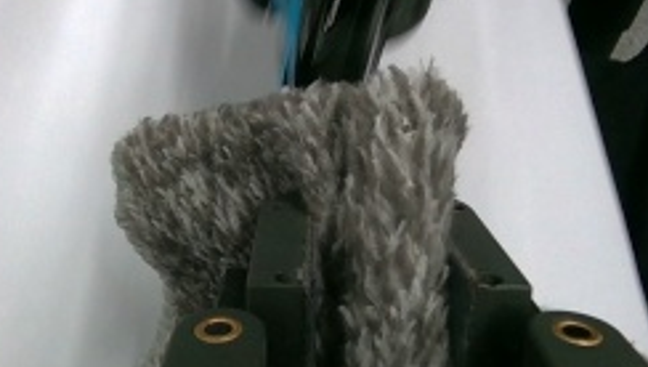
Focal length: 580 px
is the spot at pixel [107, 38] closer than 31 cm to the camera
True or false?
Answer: true
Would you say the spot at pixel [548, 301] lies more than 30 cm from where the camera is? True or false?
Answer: false
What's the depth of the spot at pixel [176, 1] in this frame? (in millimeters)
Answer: 241 mm
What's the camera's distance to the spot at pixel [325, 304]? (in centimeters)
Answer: 8.6 cm
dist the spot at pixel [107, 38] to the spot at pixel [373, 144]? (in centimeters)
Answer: 17.9 cm
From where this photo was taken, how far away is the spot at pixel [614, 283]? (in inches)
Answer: 8.0 in
